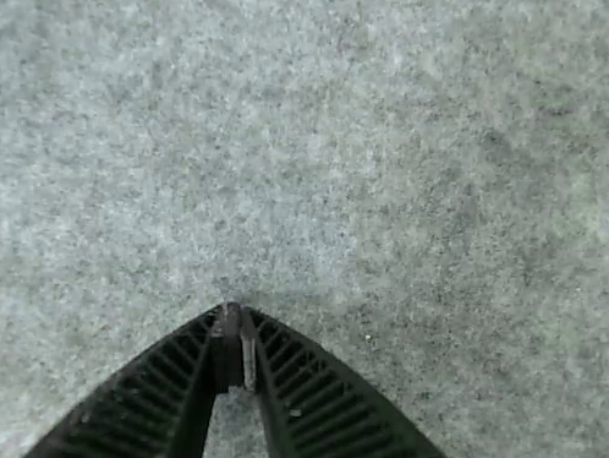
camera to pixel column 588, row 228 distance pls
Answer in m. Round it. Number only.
0.15
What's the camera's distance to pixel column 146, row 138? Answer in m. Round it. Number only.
0.13
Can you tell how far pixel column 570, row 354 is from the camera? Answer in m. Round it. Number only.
0.14
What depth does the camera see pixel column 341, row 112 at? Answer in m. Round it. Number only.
0.14
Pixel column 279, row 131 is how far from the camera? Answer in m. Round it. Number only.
0.14
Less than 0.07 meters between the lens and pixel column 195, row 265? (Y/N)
N
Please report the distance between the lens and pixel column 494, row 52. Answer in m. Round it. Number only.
0.14
